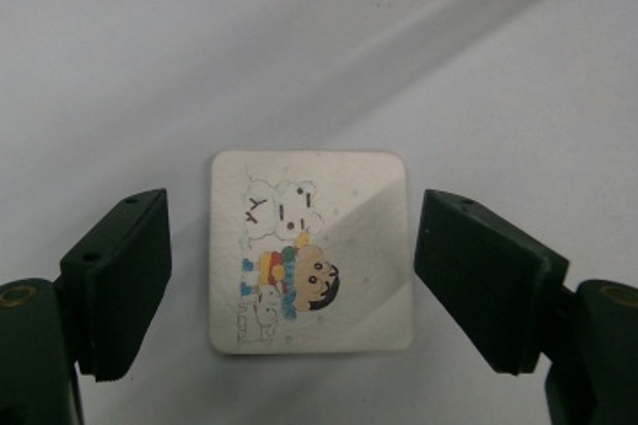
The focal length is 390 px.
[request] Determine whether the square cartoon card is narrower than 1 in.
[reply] no
